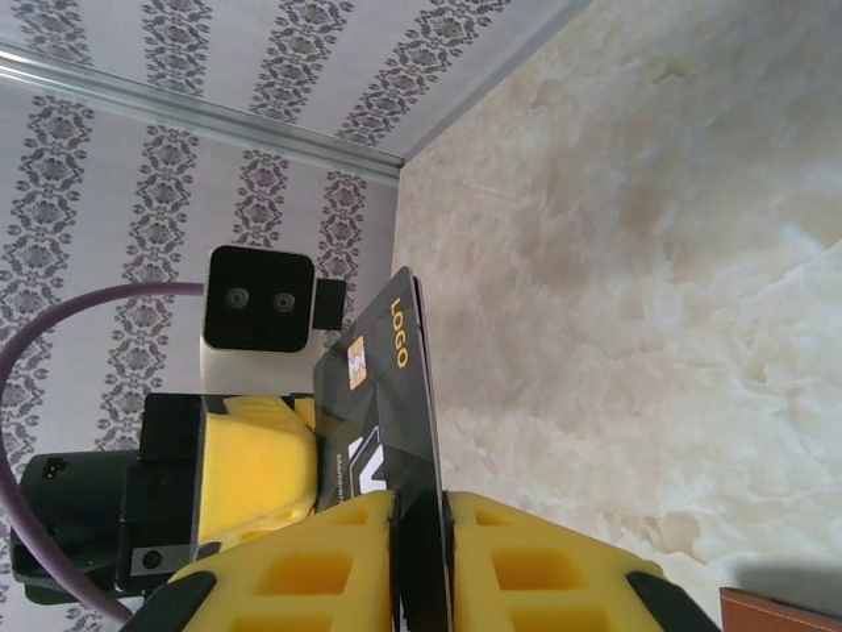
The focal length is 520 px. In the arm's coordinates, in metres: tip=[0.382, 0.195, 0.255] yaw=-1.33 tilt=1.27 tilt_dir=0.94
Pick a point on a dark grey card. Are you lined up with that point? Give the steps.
Dark grey card: at (395, 435)
Going straight down, the gripper lands: right of the image
Offset right in the image ≈ -0.002 m
Offset up in the image ≈ 0.015 m
Image right, in the arm's axes = (cos(yaw), sin(yaw)) = (cos(-1.33), sin(-1.33)) = (0.238, -0.971)
Image up, in the arm's axes = (-sin(yaw), cos(yaw)) = (0.971, 0.238)
Move = offset right · image right + offset up · image up = -0.002 · (0.238, -0.971) + 0.015 · (0.971, 0.238) = (0.014, 0.006) m
New position = tip + move = (0.382, 0.195) + (0.014, 0.006) = (0.396, 0.201) m
Length of the move = √(0.014² + 0.006²) = 0.015 m
Lined up (within 0.02 m)? 0.015 < 0.02, so yes
